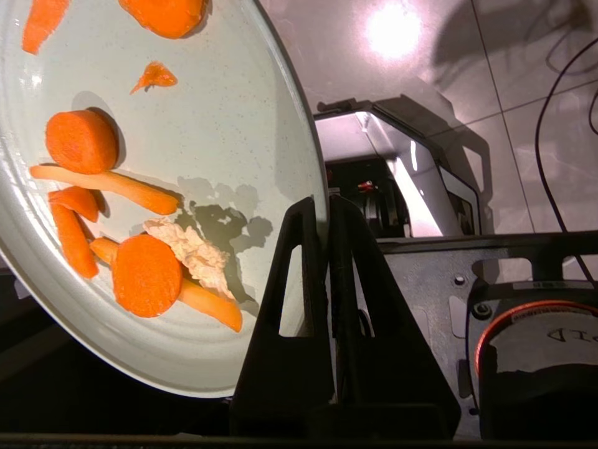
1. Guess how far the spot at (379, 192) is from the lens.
910 mm
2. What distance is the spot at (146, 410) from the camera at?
330 mm
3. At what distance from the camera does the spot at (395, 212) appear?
911 mm
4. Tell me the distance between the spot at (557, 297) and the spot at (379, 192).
662 mm
